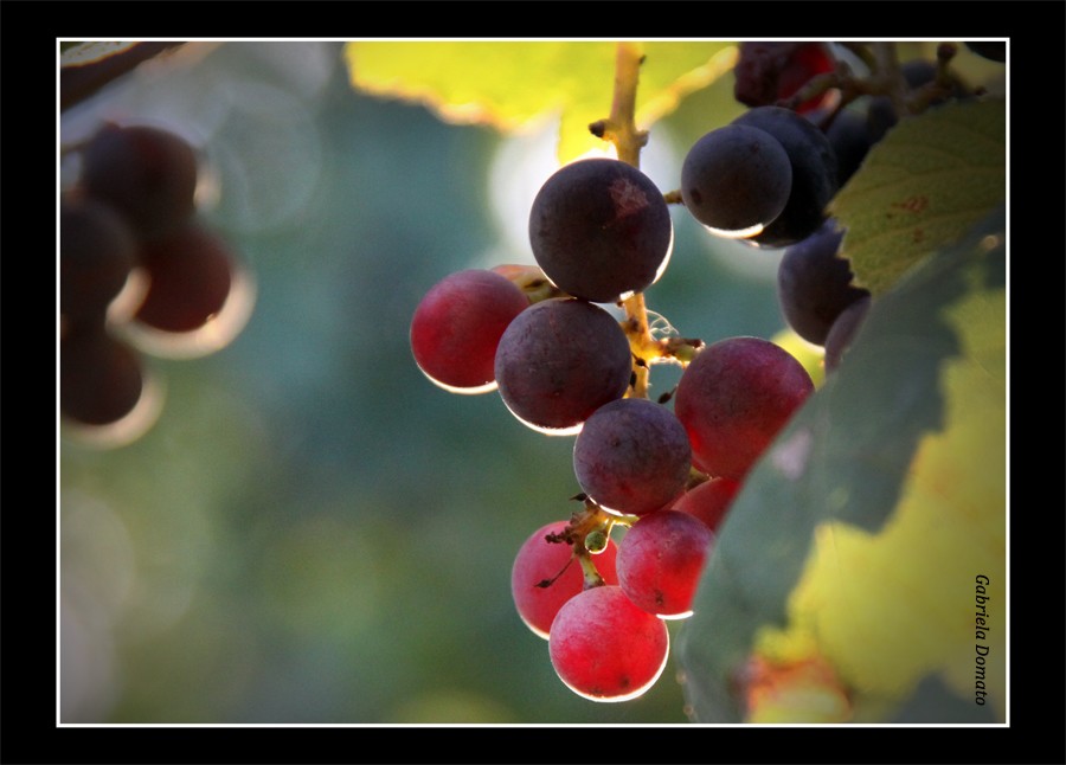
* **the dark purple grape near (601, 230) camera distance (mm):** 208
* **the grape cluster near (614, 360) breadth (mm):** 48
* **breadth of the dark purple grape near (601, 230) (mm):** 17
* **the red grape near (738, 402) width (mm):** 18
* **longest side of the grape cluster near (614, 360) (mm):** 84
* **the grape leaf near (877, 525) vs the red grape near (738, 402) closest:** grape leaf
